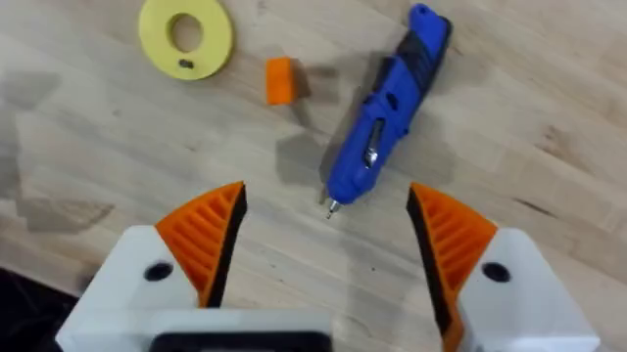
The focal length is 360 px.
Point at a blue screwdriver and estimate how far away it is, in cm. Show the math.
Location: (385, 108)
Edges: (361, 102), (409, 128)
Apparent size = sqrt((409 - 361)**2 + (128 - 102)**2) = 55 px
Real size ~ 5.3 cm
Depth = focal length * real size / apparent size = 360 * 5.3 / 55 = 34.7 cm
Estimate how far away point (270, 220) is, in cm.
41.3
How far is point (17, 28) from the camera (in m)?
0.360
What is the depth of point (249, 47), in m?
0.364
